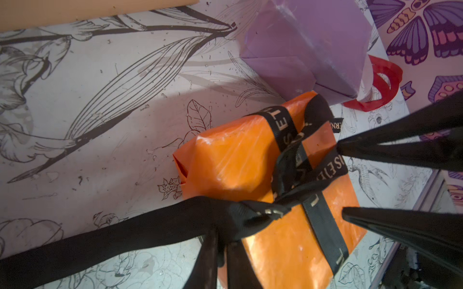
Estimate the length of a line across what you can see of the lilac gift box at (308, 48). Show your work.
Physical size ≈ 15.4 cm
Edges: (245, 42), (366, 54)
Apparent size = √((366 - 245)² + (54 - 42)²) = 122 px
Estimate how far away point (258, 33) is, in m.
0.181
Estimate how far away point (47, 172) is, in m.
0.126
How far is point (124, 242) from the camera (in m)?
0.125
